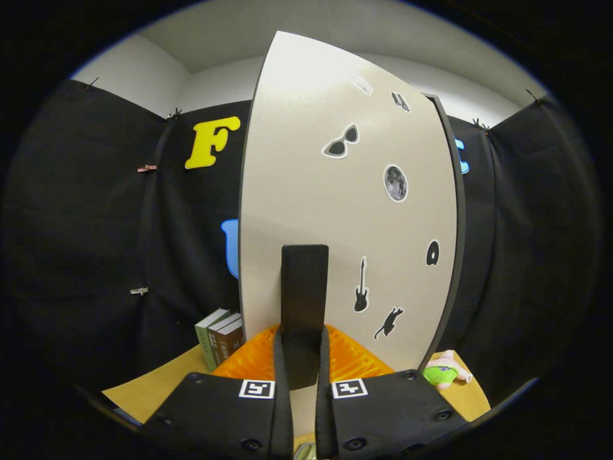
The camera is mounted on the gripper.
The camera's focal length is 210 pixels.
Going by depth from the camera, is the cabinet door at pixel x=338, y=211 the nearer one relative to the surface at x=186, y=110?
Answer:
Yes.
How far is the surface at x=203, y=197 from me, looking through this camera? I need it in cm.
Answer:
Somewhere near 90.0 centimetres.
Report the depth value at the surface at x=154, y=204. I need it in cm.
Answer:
Around 90.7 centimetres.
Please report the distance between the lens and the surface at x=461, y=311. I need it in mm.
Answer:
Depth: 833 millimetres.
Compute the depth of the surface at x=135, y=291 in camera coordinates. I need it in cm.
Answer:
Maybe 81.0 centimetres.
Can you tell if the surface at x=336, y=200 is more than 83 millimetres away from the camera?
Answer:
Yes.
